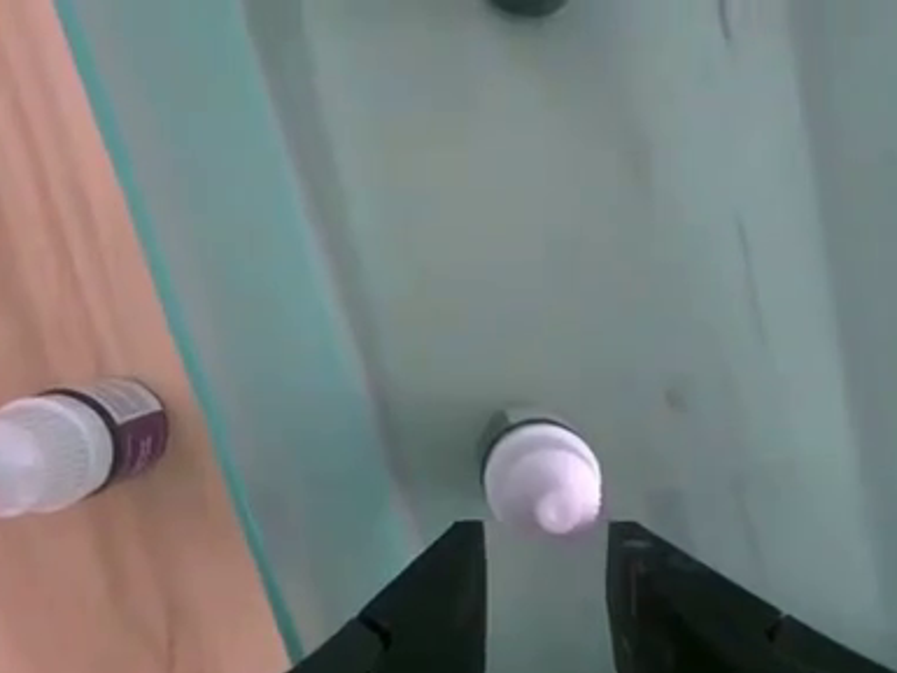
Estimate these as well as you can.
**Tell me whether the small white-capped bottle at [66, 441] is left or right of the end effector.**
left

**vertical gripper-frame offset to the small white-capped bottle at [66, 441], in m? Leave out the unit. Count down as positive.**
-0.014

**Distance the end effector must still advance to draw even with the small white-capped bottle at [66, 441], in m? Leave out the unit.**
0.008

